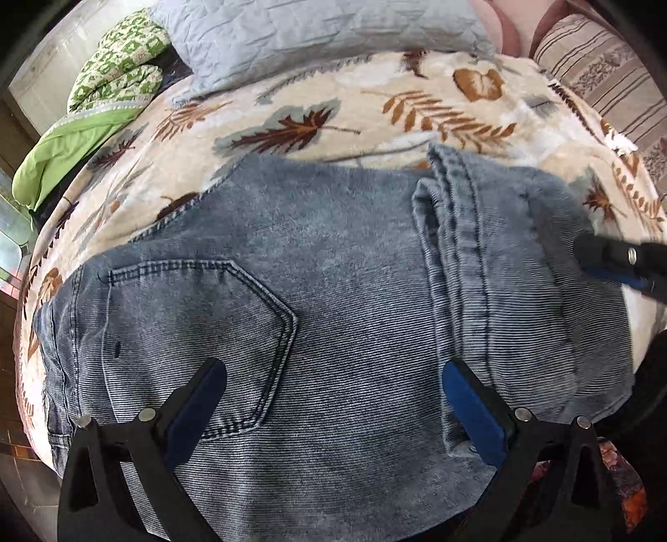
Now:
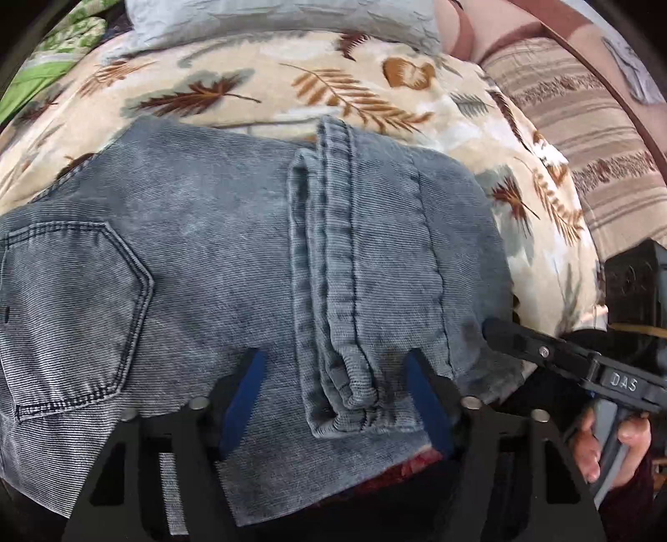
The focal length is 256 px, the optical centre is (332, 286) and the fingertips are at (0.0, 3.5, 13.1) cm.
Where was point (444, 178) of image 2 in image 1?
[546, 194]
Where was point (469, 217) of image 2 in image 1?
[572, 231]
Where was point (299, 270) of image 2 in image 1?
[438, 298]
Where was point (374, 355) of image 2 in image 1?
[503, 370]
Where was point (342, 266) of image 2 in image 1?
[476, 285]
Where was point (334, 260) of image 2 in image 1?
[468, 279]
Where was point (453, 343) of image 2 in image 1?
[578, 351]
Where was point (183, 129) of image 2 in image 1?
[299, 166]
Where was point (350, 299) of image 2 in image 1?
[484, 316]
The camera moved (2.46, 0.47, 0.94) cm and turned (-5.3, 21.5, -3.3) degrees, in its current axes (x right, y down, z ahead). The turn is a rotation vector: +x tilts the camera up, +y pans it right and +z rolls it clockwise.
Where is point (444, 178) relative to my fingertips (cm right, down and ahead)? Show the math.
Match in image 1: (546, 194)
Lens distortion: too large to triangulate
Estimated depth ≈ 16.7 cm
Right of the camera ≈ 8.5 cm
Down from the camera ≈ -8.2 cm
Offset = (right, down, depth) - fingertips = (8.5, -8.2, 16.7) - (0.0, 3.5, 13.1) = (8.5, -11.7, 3.6) cm
Between the fingers? no
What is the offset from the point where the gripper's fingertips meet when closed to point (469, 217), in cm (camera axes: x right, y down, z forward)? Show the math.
Match in image 1: (572, 231)
Lens distortion: too large to triangulate
Estimated depth ≈ 16.9 cm
Right of the camera ≈ 10.4 cm
Down from the camera ≈ -5.3 cm
Offset = (right, down, depth) - fingertips = (10.4, -5.3, 16.9) - (0.0, 3.5, 13.1) = (10.4, -8.8, 3.8) cm
Between the fingers? no
